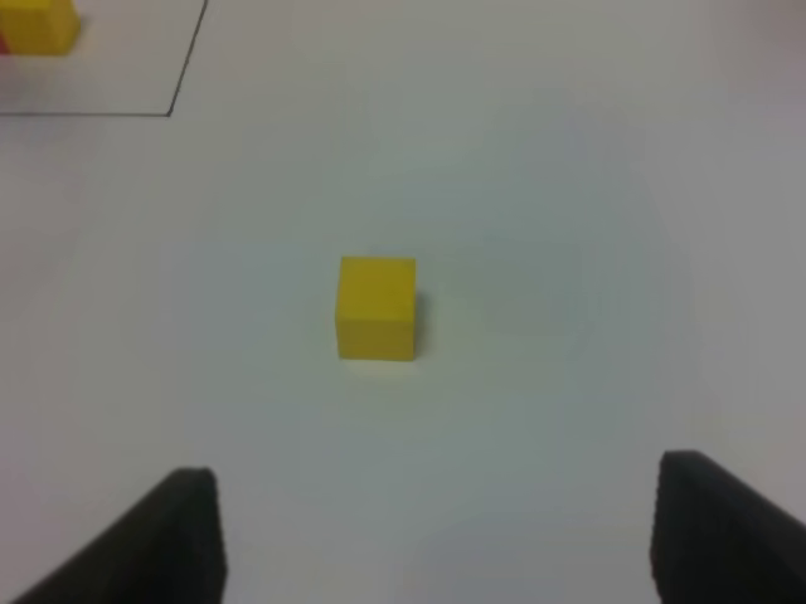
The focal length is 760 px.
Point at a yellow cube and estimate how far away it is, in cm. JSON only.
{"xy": [375, 286], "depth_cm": 39.0}
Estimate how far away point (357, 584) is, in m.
0.335
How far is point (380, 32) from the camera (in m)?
0.588
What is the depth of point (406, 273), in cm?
39.6
